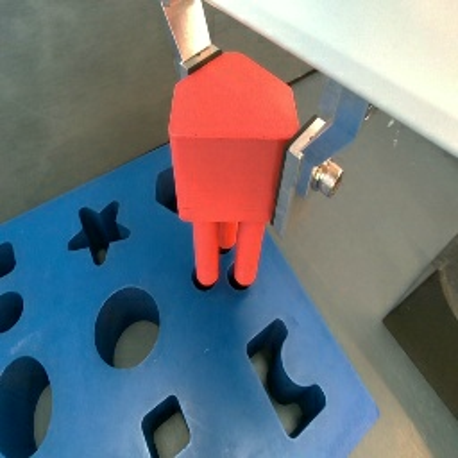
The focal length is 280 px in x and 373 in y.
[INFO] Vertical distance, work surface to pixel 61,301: 4.8 centimeters
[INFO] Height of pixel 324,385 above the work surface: 4.9 centimeters
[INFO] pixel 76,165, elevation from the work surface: 1.7 centimeters
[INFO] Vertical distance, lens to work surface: 23.3 centimeters
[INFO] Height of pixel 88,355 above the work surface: 4.8 centimeters
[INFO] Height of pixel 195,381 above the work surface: 4.8 centimeters
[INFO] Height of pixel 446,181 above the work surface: 0.0 centimeters
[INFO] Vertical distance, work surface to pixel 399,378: 0.0 centimeters
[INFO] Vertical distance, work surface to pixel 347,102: 18.0 centimeters
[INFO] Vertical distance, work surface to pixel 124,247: 4.8 centimeters
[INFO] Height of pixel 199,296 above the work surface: 4.8 centimeters
